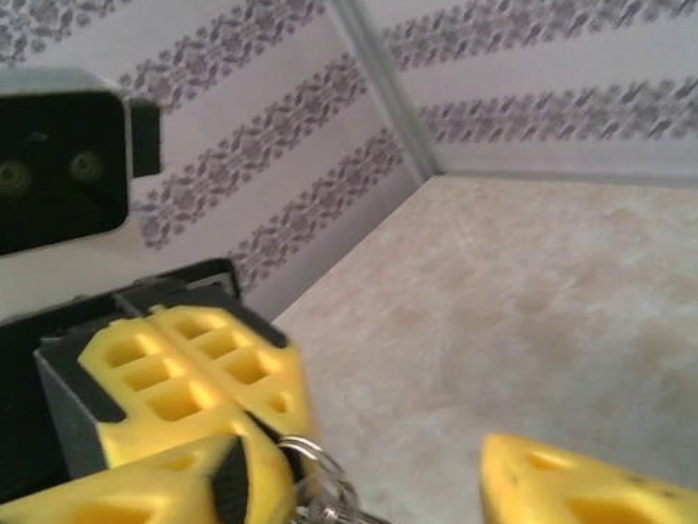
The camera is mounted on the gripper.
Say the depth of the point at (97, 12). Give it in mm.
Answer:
668 millimeters.
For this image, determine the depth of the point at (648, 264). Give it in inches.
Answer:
20.6 inches.
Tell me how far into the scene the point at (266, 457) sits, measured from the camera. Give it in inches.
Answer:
4.4 inches.
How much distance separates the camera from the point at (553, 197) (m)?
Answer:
0.691 meters.
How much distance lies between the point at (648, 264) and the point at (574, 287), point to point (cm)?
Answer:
7.0 centimeters.
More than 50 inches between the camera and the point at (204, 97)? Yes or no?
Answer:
No.
